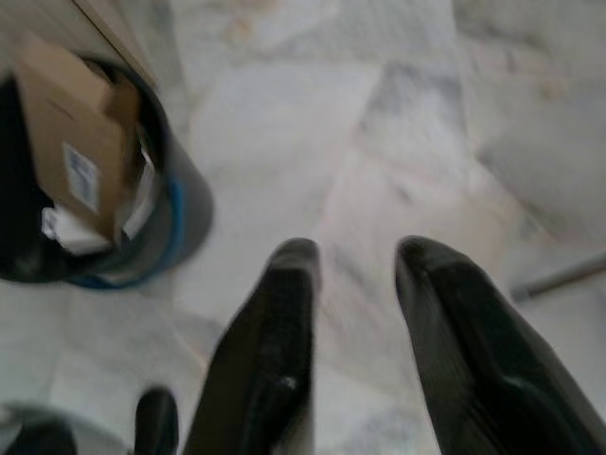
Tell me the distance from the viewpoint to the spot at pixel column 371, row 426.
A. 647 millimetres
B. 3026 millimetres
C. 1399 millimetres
A.
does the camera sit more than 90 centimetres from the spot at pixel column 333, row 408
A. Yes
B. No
B.
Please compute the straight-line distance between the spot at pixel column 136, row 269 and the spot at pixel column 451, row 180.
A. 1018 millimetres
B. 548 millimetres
B.
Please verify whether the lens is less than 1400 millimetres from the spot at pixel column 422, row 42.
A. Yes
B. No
A.
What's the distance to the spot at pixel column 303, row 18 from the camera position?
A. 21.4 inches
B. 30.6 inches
B.
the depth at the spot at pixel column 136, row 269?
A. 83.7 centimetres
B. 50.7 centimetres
B.
